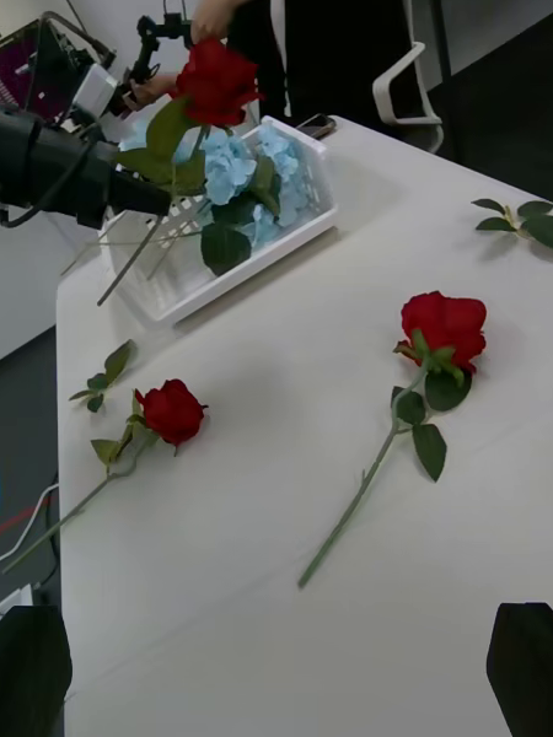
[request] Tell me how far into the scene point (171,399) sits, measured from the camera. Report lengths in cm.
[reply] 55.8
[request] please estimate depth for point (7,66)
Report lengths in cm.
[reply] 176.6
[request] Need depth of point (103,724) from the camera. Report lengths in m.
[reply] 0.401
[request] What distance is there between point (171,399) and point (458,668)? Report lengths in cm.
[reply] 37.9
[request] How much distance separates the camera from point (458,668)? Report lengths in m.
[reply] 0.330
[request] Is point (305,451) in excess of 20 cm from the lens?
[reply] yes
